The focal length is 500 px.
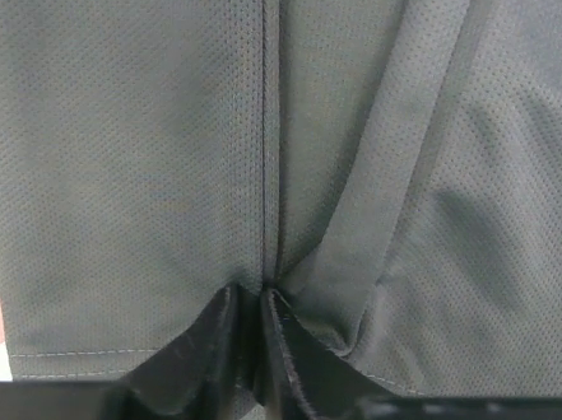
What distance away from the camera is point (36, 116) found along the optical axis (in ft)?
0.448

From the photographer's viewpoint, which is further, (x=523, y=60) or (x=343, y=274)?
(x=343, y=274)

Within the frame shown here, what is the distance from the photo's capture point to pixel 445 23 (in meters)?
0.127

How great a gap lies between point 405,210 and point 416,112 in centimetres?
2.8

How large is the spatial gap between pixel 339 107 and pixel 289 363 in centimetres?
7.9

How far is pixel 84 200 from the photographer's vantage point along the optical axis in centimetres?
14.5

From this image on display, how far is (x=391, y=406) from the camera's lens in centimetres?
3.3

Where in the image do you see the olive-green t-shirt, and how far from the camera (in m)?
(115, 120), 0.138 m

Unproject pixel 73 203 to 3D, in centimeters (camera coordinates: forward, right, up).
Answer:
(14.5, -6.1, 0.2)

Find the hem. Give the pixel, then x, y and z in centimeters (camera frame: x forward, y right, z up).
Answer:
(89,357), at (16.3, -6.5, -5.0)

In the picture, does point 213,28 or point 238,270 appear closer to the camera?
point 213,28

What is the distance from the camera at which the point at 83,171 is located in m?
0.142

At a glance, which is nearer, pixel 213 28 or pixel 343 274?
pixel 213 28

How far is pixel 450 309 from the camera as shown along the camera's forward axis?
155 mm

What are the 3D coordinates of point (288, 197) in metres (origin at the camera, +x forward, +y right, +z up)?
(0.149, 0.002, 0.003)

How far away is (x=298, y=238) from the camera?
0.154 metres

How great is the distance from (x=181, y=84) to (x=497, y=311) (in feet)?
0.370

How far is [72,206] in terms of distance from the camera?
0.145 meters
